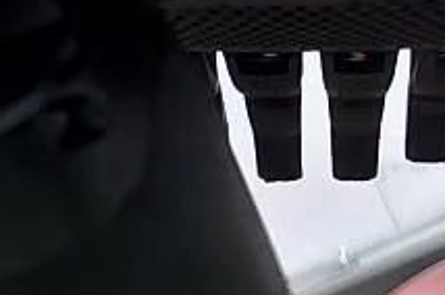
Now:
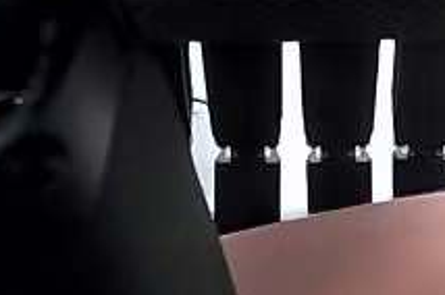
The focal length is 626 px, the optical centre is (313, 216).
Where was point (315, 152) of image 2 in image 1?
moved
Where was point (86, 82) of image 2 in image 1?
on the gripper
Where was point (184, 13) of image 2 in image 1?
on the gripper
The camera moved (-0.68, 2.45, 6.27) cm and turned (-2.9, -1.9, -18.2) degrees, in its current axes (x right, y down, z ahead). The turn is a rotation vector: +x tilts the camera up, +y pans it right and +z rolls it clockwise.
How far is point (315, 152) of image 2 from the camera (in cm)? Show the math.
Same point in image 1: it moved, so can't triangulate
Depth by eye: about 13.9 cm
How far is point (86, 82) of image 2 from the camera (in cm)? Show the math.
Same point in image 1: it moves with the camera, so can't triangulate
Depth by eye: about 4.8 cm
